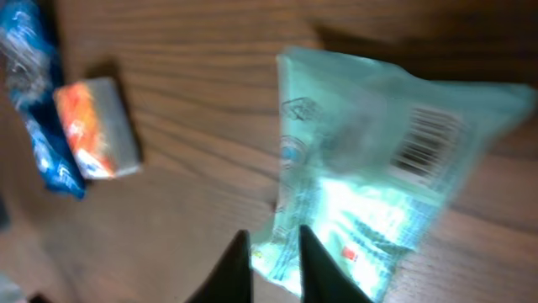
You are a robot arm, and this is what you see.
Suppose a toss meant for the blue packet at <29, 49> hit the barcode at <430, 139> instead. Did it go wide to the right or left of the target, as seen by the camera?
right
Suppose a lens blur is added that grows stronger with distance from the camera. Which of the mint-green packet at <389, 133> or the blue packet at <29, 49> would be less blurred?
the mint-green packet
From the camera's viewpoint, on which side of the barcode at <430, 139> is the blue packet at <29, 49> not located: right or left?
right
Would the lens need a shorter focus distance for the blue packet at <29, 49> than for the barcode at <430, 139>?
no
Viewed upside down, would the blue packet at <29, 49> look lower in the photo than the barcode at <430, 139>?
yes
In the camera image, with column numbers increasing rightward, does the mint-green packet at <389, 133> have a smaller or larger column number than the gripper?
larger
